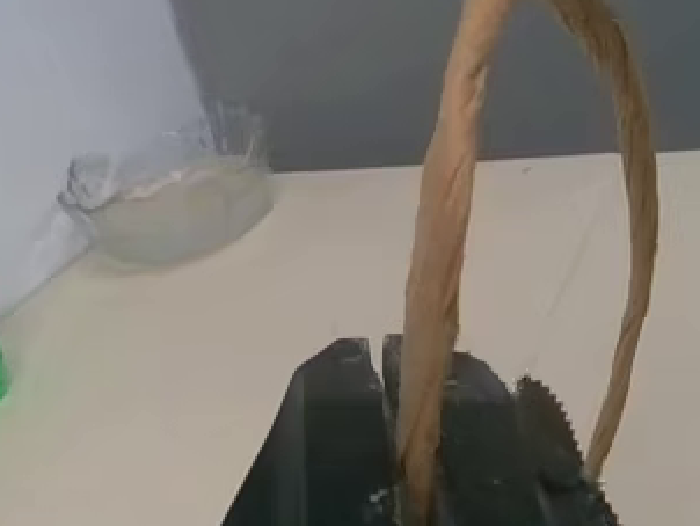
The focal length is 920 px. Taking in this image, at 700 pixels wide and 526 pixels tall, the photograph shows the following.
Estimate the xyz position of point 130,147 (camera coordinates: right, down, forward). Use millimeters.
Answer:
(-185, -98, 772)

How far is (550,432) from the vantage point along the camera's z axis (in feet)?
0.239

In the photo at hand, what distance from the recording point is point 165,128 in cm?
80.5

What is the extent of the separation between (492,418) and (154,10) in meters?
0.779

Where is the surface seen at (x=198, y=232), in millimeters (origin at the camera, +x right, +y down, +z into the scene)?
(-110, -21, 661)

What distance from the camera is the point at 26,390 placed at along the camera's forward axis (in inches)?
22.08

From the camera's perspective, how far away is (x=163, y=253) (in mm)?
664

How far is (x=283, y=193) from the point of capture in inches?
28.91

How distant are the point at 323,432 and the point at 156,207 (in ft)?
1.964

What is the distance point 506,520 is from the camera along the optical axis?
63 mm

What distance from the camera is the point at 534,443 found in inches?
2.81

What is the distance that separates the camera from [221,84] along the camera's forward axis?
2.711 feet

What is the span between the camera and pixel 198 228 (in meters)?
0.660

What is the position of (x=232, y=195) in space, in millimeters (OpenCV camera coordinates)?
(-86, -49, 674)
